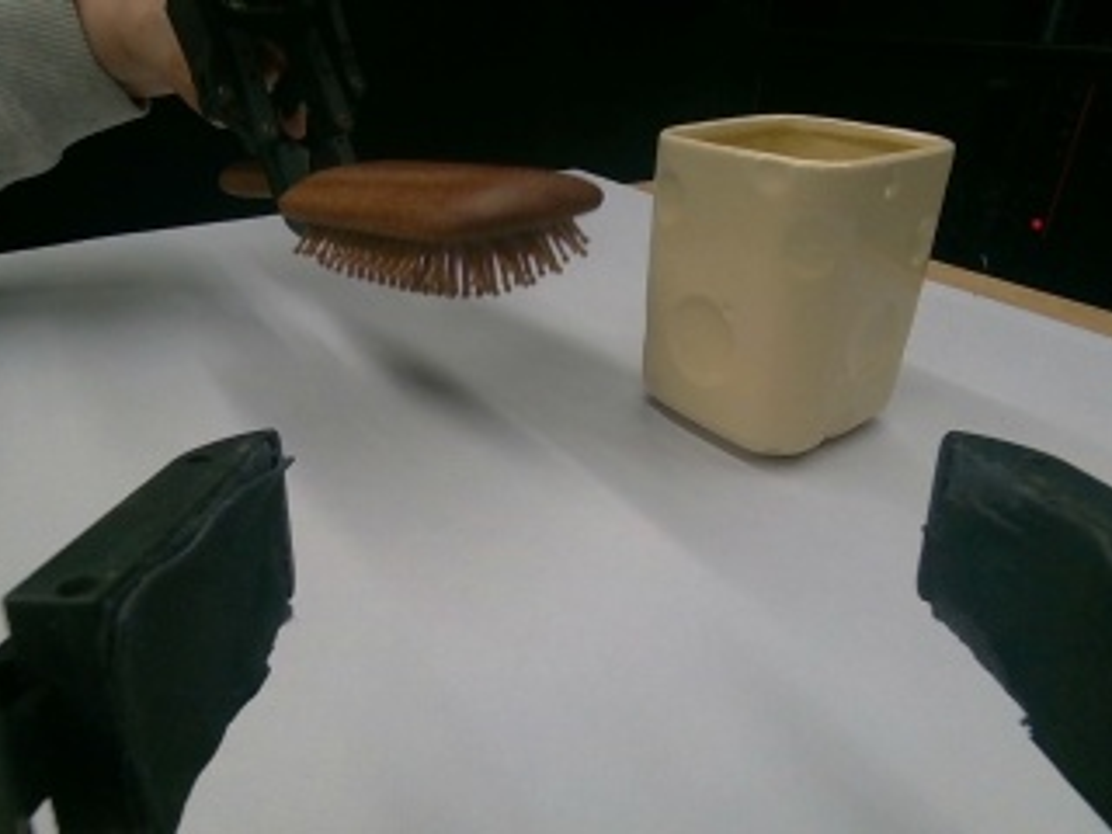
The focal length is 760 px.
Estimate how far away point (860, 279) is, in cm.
24.6
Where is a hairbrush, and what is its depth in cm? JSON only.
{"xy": [439, 206], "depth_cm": 25.6}
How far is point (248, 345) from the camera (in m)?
0.371
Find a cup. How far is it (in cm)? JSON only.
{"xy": [794, 272], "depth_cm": 23.7}
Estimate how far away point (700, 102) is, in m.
1.457
